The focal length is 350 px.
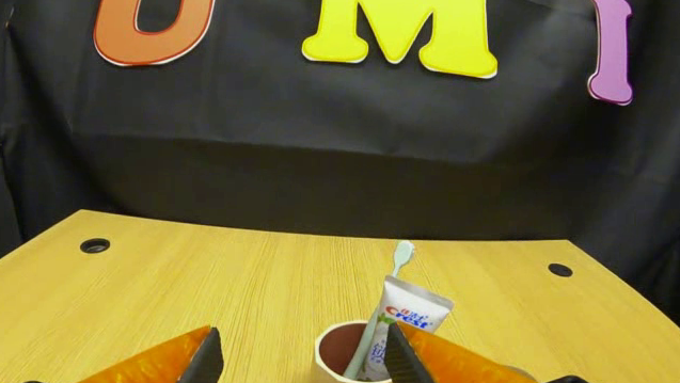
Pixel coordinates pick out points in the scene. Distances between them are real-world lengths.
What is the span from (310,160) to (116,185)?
1.238ft

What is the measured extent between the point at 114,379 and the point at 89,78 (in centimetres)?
64.4

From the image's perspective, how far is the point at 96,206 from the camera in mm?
578

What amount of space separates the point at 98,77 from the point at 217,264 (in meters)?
0.452

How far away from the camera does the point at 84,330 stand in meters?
0.261

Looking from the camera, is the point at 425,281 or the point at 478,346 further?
the point at 425,281

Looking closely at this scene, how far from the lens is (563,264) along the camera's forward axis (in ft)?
1.725

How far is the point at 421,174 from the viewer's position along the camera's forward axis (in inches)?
22.50

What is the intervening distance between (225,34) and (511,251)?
0.671 metres

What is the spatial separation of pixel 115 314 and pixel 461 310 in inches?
16.44

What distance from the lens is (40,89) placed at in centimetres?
45.3

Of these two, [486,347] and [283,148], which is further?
[283,148]

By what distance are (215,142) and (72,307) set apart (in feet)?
1.204

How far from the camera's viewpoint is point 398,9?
0.498m

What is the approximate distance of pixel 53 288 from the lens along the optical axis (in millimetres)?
309

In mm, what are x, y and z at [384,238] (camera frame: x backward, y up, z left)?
(-607, -96, -82)

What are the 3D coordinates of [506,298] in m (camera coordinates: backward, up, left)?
(-0.421, -0.169, -0.239)

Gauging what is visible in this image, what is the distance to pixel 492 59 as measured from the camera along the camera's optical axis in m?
0.521

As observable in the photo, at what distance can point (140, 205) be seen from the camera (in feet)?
1.867

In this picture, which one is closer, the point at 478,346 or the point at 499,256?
the point at 478,346

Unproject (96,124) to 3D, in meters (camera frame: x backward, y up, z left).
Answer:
(-0.503, 0.144, 0.446)
